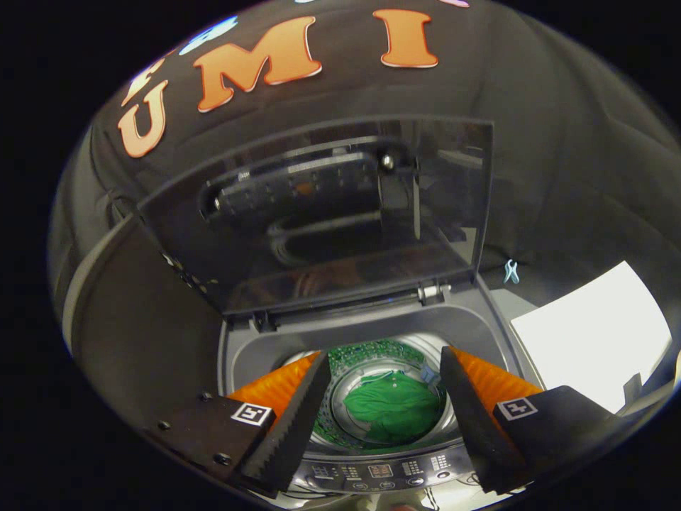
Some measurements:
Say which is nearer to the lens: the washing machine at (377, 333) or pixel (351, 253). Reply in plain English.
The washing machine at (377, 333) and pixel (351, 253) differ in depth, and the closer of them is pixel (351, 253).

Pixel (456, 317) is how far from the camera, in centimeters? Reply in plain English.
Pixel (456, 317) appears at a camera distance of 25.8 cm.

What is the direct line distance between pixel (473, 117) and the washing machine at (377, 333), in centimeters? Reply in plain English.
The vector from pixel (473, 117) to the washing machine at (377, 333) has a length of 70.9 cm.

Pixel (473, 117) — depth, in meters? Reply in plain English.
Pixel (473, 117) is at a depth of 0.487 m.

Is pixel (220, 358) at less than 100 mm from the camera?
No.

